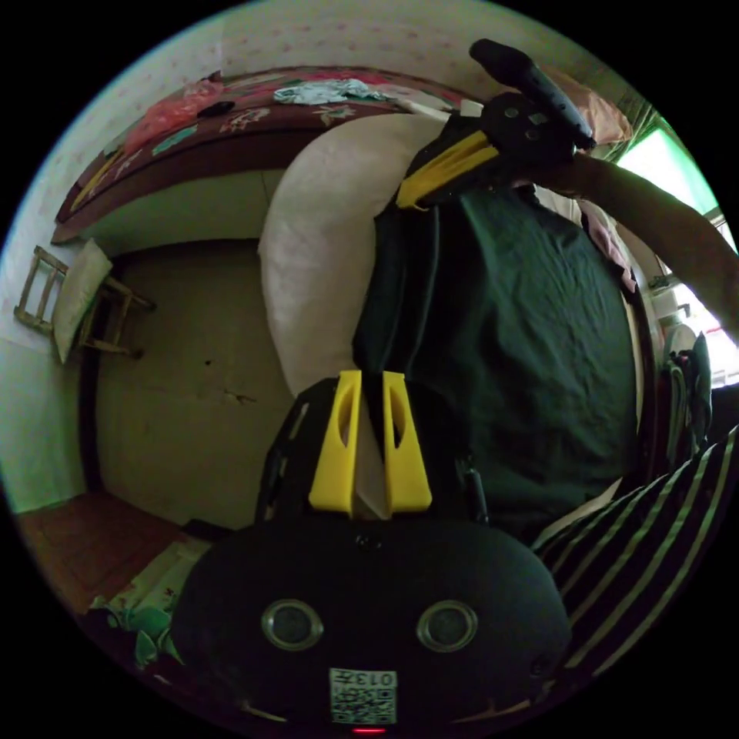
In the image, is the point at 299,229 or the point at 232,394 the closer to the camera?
the point at 299,229

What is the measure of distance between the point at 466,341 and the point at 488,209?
253 millimetres

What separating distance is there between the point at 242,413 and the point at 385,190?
3.356 ft

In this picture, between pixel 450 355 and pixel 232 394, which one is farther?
pixel 232 394

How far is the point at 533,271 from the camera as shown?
261 millimetres

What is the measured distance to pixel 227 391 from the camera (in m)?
0.90

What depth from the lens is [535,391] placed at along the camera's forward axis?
0.22 m

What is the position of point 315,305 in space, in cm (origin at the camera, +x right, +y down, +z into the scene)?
(-5.2, -6.4, 19.1)

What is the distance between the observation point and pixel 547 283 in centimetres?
26.7

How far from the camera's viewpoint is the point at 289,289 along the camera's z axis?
0.617 feet

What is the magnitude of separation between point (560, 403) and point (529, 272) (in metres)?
0.20

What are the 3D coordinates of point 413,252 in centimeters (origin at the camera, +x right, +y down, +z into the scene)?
(4.3, -12.6, 20.0)

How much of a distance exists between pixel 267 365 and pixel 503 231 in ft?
3.30

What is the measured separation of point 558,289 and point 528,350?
0.18 meters

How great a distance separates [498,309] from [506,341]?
3.8 cm

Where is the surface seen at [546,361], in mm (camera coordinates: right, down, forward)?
(233, -18, 233)

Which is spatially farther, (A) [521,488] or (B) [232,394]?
(B) [232,394]

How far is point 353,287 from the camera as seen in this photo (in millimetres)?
199

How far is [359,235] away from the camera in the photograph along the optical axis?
0.21 metres

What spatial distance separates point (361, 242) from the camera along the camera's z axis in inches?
8.15

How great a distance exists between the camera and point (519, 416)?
21.2cm
